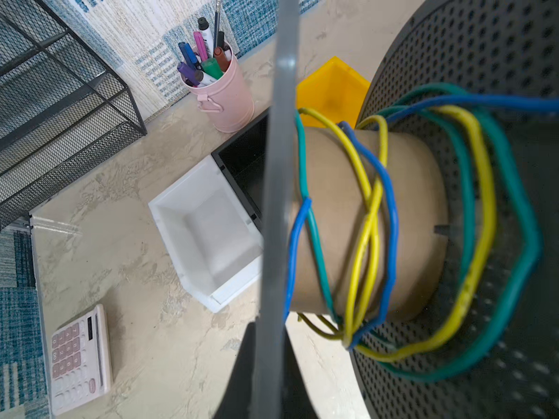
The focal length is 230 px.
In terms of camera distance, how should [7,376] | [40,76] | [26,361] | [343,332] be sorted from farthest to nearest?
[26,361]
[7,376]
[40,76]
[343,332]

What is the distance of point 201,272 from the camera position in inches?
14.24

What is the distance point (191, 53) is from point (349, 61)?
291 mm

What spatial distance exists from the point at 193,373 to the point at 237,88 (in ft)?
1.397

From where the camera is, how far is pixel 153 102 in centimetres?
50.9

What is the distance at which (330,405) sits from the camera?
0.313m

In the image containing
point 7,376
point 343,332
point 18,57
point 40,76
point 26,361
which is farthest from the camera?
point 26,361

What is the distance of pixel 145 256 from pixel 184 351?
17.0 centimetres

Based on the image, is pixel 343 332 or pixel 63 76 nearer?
pixel 343 332

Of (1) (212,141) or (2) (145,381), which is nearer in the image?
(2) (145,381)

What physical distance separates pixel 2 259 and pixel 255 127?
0.610 meters

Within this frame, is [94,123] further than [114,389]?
Yes

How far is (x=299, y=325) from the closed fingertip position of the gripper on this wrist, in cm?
27.2

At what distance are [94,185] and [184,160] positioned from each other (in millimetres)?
221

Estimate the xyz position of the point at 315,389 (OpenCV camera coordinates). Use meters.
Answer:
(0.047, 0.223, 0.320)

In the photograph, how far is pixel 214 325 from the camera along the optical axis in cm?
36.6

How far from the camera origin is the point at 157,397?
354 millimetres

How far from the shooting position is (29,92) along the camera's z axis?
0.369m

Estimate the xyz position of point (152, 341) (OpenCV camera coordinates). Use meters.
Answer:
(-0.207, 0.200, 0.378)

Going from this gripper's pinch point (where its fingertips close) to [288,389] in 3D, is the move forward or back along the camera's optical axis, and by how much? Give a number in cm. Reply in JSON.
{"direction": "back", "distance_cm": 2.9}

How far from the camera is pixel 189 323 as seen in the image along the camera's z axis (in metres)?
0.374

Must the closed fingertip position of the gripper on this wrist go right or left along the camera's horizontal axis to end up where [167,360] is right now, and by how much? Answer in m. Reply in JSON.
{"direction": "left", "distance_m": 0.170}

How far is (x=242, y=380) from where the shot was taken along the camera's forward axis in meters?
0.063

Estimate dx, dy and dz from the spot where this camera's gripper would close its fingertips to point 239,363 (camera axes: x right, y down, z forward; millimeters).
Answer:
(-6, -7, -28)

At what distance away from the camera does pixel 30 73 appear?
13.84 inches

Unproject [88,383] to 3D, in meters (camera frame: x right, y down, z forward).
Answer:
(-0.294, 0.251, 0.354)

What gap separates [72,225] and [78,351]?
24.1 centimetres
